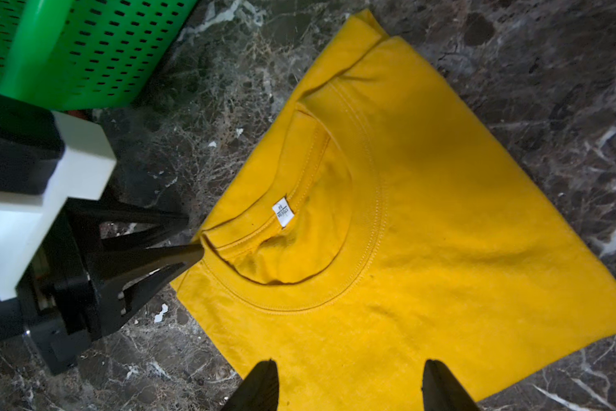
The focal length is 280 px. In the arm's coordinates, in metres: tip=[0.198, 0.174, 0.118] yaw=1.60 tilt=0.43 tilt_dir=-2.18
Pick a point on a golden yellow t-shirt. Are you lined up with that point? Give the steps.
Golden yellow t-shirt: pixel (425, 259)
Spot straight below the gripper: (398, 263)
Gap right in the picture ≈ 0.017 m
Gap up in the picture ≈ 0.005 m
Picture right, in the arm's axes = (cos(yaw), sin(yaw)) = (cos(1.60), sin(1.60)) = (-0.029, 1.000)
Picture up, in the arm's axes = (-sin(yaw), cos(yaw)) = (-1.000, -0.029)
Move = gap right * picture right + gap up * picture up = 0.017 * (-0.029, 1.000) + 0.005 * (-1.000, -0.029) = (-0.005, 0.017) m
Goal = tip + move = (0.198, 0.174) + (-0.005, 0.017) = (0.193, 0.191) m
Distance to move = sqrt((-0.005)^2 + 0.017^2) = 0.018 m
Lined up (within 0.02 m)? 0.018 < 0.02, so yes
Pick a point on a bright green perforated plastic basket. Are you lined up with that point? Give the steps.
Bright green perforated plastic basket: pixel (102, 16)
Spot straight below the gripper: (398, 263)
Gap right in the picture ≈ -0.177 m
Gap up in the picture ≈ 0.142 m
Picture right, in the arm's axes = (cos(yaw), sin(yaw)) = (cos(1.60), sin(1.60)) = (-0.029, 1.000)
Picture up, in the arm's axes = (-sin(yaw), cos(yaw)) = (-1.000, -0.029)
Move = gap right * picture right + gap up * picture up = -0.177 * (-0.029, 1.000) + 0.142 * (-1.000, -0.029) = (-0.137, -0.181) m
Goal = tip + move = (0.198, 0.174) + (-0.137, -0.181) = (0.061, -0.007) m
Distance to move = sqrt((-0.137)^2 + (-0.181)^2) = 0.227 m
Lined up (within 0.02 m)? 0.227 >= 0.02, so no
